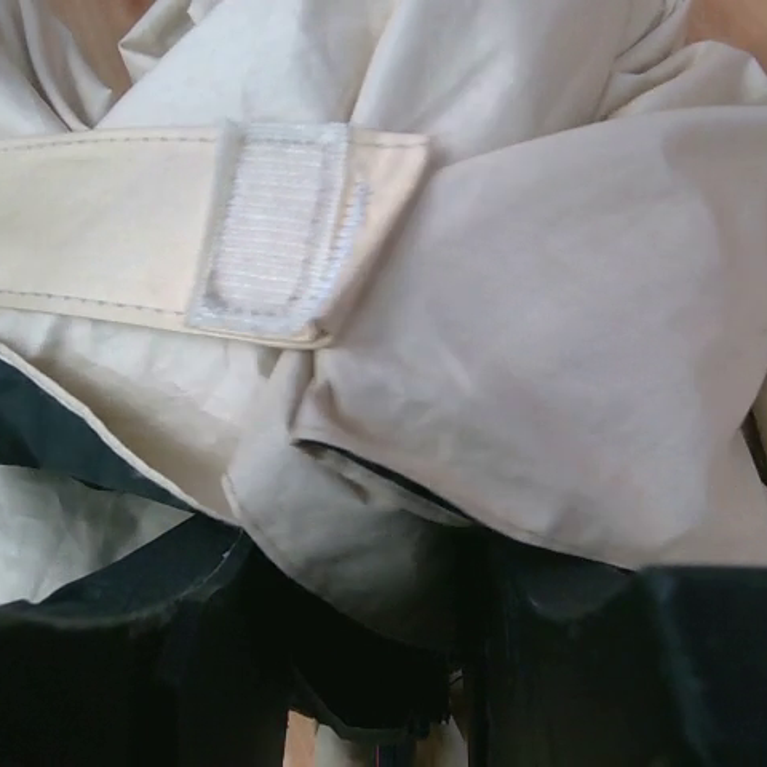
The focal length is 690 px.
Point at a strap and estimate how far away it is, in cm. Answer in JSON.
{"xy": [189, 230], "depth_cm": 9.8}
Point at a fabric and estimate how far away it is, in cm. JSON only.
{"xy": [649, 240], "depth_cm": 9.1}
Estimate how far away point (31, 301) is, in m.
0.113
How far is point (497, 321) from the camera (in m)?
0.087
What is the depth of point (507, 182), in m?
0.089
